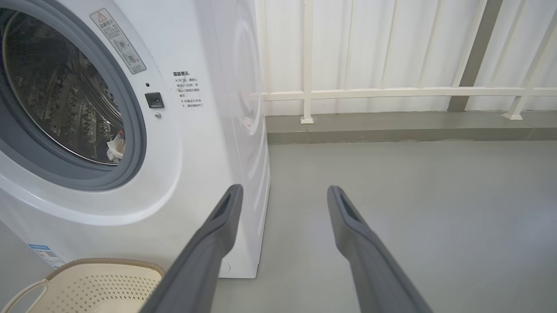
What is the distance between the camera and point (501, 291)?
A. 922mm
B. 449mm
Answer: B
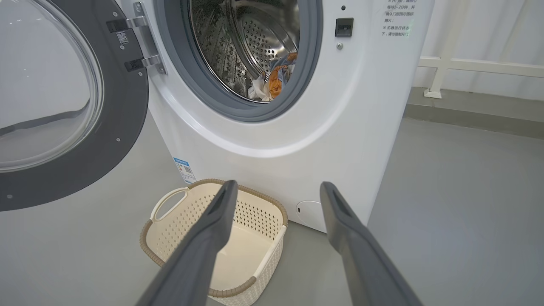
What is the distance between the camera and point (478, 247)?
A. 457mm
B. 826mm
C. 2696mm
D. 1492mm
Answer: A
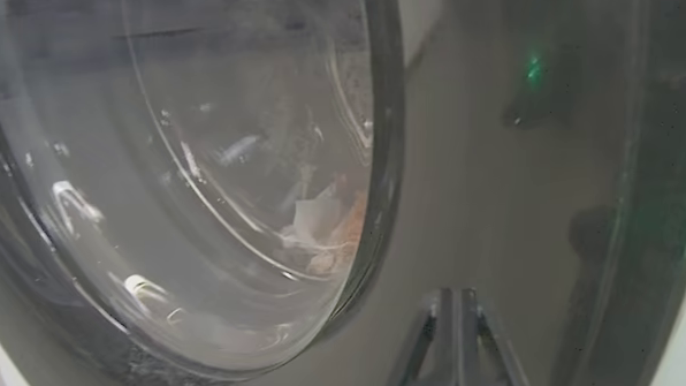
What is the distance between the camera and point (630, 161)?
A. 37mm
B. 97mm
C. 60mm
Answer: B
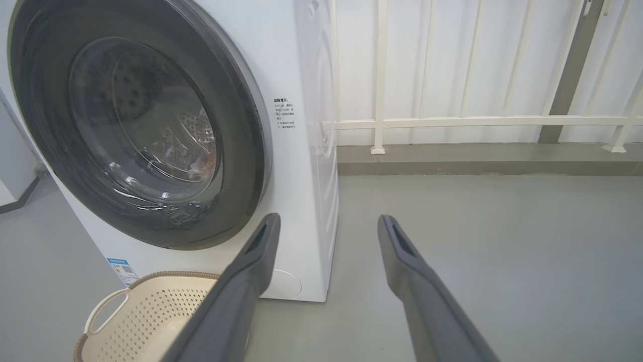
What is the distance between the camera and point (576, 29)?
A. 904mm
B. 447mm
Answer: A
